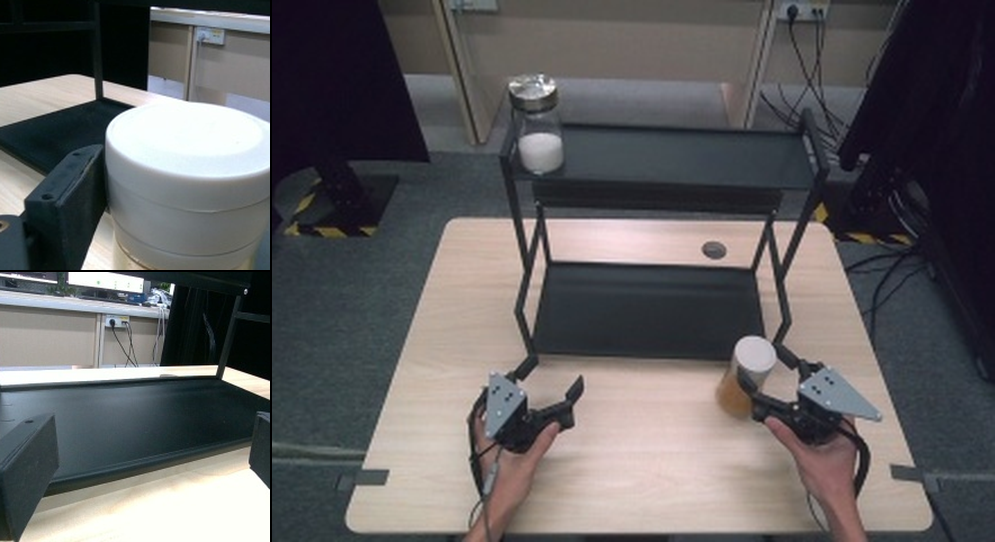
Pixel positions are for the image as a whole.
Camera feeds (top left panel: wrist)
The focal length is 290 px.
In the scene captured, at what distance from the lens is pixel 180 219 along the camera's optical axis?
69 mm

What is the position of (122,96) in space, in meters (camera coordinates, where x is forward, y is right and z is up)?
(0.531, -0.021, 0.068)

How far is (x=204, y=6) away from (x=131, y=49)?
1.222 m

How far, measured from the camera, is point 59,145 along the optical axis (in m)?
0.355

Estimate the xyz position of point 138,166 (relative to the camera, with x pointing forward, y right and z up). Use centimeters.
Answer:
(7.2, 0.1, -0.8)

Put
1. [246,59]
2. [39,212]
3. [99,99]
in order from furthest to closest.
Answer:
[246,59], [99,99], [39,212]

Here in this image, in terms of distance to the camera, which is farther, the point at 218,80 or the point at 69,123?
the point at 218,80

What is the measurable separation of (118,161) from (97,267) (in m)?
0.162

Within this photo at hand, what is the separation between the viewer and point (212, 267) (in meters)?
0.073

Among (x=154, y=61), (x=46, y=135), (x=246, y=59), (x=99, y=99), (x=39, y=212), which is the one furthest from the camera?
(x=154, y=61)

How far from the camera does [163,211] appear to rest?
2.77 inches

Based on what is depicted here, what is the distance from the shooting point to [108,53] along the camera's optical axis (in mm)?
1403

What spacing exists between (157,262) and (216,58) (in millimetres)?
1598

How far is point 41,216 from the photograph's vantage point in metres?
0.067

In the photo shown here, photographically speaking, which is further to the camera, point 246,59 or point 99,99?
point 246,59

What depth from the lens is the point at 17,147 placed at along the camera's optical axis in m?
0.351

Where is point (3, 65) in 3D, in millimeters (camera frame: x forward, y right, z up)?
(1181, -490, 261)

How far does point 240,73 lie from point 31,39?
977 millimetres

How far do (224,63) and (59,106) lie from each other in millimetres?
1226

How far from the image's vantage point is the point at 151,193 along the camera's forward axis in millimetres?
71

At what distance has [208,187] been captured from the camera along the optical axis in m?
0.065

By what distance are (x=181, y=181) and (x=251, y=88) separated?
1523 millimetres

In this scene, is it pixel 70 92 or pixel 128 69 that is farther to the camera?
pixel 128 69
